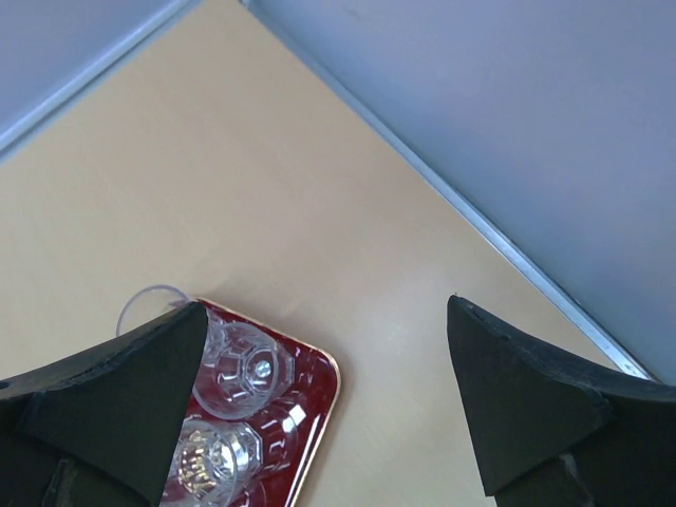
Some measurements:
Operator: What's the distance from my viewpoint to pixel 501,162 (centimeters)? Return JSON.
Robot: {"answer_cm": 30.9}
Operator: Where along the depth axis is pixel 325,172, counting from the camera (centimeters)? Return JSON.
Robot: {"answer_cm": 39.0}
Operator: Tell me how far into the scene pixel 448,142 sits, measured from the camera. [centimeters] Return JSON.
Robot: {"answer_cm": 34.9}
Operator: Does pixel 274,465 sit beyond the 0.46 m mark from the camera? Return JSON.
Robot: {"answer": false}
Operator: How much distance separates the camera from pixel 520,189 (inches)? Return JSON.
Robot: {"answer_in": 12.4}
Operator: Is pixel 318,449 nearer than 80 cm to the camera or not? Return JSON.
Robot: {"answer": true}
